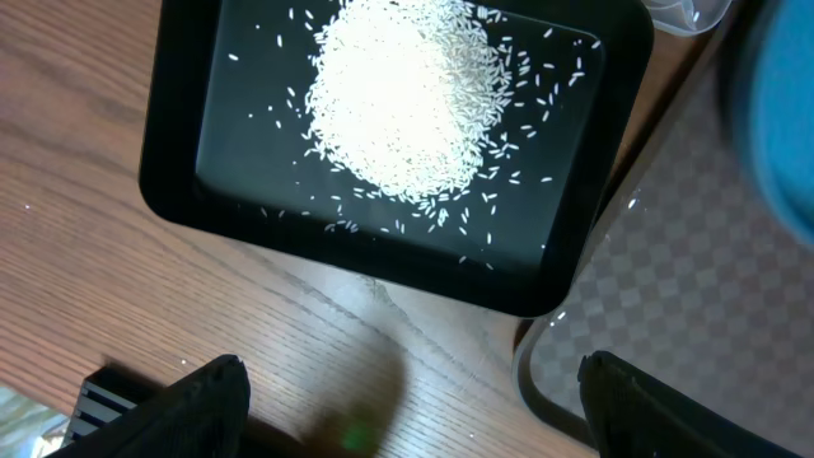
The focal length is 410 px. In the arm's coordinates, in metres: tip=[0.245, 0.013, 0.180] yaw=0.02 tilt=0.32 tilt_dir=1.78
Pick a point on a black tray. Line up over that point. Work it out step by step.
Black tray: pixel (230, 177)
Spot straight below the gripper: (425, 239)
Offset right in the picture ≈ -0.137 m
Offset up in the picture ≈ 0.040 m
Picture right, in the arm's axes = (cos(yaw), sin(yaw)) = (cos(0.02), sin(0.02)) = (1.000, 0.020)
Picture up, in the arm's axes = (-sin(yaw), cos(yaw)) = (-0.020, 1.000)
Move = offset right * picture right + offset up * picture up = -0.137 * (1.000, 0.020) + 0.040 * (-0.020, 1.000) = (-0.138, 0.037) m
Goal = tip + move = (0.245, 0.013) + (-0.138, 0.037) = (0.107, 0.050) m
Length of the move = sqrt((-0.138)^2 + 0.037^2) = 0.143 m
Lined up already (within 0.02 m)? 0.143 >= 0.02, so no
